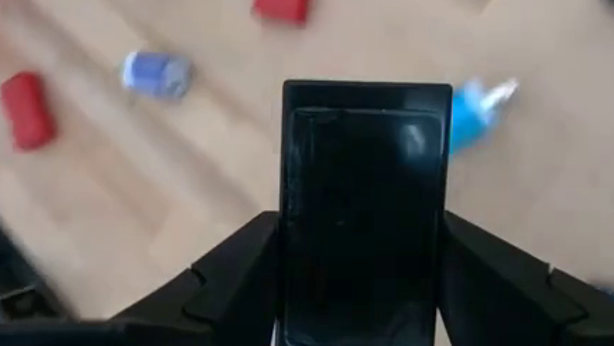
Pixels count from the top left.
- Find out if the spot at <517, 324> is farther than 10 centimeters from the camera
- nope
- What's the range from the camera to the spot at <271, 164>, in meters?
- roughly 0.325 meters
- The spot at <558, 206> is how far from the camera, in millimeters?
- roughly 256 millimeters
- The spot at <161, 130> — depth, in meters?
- roughly 0.362 meters
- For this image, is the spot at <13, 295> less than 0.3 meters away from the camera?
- nope
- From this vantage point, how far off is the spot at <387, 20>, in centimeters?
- roughly 29.0 centimeters
